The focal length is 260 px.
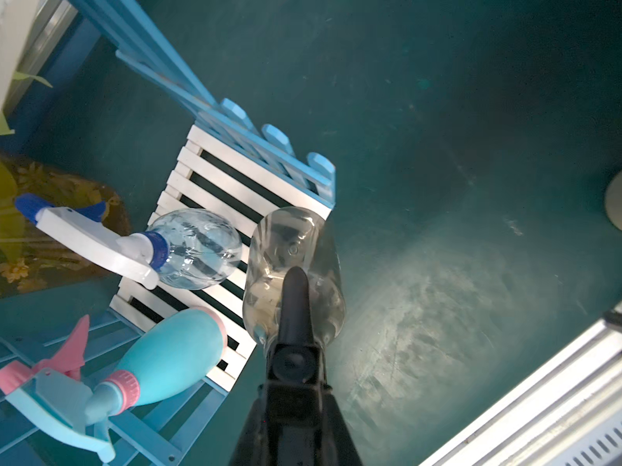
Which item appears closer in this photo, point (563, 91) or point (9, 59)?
point (9, 59)

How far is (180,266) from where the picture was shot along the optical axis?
24.2 centimetres

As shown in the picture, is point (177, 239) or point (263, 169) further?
point (263, 169)

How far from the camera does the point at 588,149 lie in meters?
0.316

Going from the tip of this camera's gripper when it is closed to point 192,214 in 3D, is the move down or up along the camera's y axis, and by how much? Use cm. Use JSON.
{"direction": "up", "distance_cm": 7.0}

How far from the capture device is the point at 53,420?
154 mm

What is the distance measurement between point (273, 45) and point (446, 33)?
0.209m

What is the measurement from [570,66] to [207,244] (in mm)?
442

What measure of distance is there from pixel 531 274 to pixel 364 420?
276 millimetres

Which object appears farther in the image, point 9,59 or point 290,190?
point 290,190

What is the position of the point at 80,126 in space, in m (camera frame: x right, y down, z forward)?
(-0.339, -0.147, 0.372)

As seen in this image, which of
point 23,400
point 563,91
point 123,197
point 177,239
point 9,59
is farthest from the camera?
point 123,197

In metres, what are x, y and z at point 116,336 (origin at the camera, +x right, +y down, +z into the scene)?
(-0.251, 0.124, 0.318)

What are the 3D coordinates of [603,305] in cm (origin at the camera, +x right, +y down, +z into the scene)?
(34.2, 7.9, 31.9)

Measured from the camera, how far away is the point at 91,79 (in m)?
0.368

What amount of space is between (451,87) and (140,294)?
47.6cm

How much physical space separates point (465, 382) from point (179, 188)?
44.5 centimetres

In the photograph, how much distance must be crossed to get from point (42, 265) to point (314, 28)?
0.414 metres

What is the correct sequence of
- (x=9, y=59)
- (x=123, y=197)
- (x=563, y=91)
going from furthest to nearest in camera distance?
(x=123, y=197), (x=563, y=91), (x=9, y=59)

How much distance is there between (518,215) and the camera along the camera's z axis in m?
0.325

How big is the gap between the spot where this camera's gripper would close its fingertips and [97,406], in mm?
191

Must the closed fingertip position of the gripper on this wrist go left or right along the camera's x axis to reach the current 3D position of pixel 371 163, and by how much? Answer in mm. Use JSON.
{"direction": "right", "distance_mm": 80}

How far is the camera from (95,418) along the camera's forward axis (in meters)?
0.178

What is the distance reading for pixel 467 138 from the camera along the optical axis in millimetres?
327

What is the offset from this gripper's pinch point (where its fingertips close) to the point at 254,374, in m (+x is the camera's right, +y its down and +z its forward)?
(-0.078, 0.137, 0.273)

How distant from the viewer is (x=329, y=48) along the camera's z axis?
1.103 feet

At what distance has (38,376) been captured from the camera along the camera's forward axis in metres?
0.159
